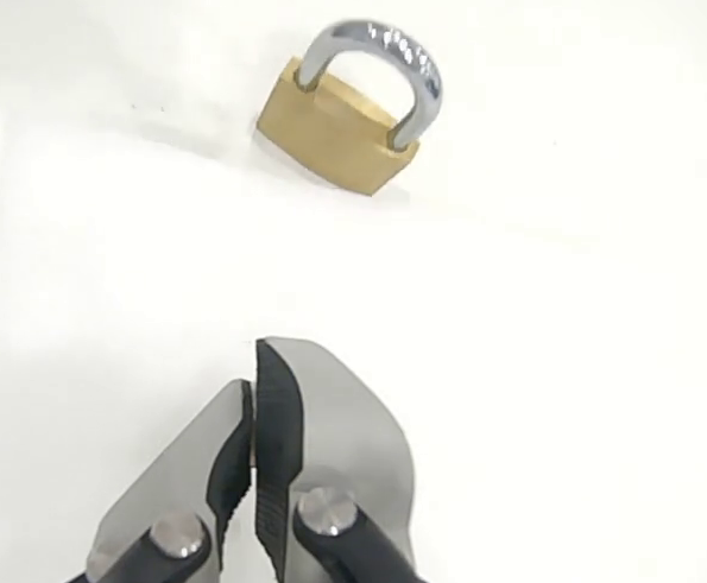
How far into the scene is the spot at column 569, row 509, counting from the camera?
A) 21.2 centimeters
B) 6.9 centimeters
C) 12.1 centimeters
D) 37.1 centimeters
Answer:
A)
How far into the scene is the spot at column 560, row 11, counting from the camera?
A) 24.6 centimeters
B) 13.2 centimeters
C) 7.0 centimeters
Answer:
A)
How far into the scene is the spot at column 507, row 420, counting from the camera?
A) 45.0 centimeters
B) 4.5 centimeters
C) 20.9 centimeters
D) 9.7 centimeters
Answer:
C)
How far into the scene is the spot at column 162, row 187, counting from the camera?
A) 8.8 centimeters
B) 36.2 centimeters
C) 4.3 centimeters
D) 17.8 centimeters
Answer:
D)
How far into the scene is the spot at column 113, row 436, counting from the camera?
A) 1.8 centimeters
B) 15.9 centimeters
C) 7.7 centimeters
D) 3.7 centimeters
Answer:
B)
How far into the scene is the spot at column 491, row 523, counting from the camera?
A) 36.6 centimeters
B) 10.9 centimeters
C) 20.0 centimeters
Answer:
C)
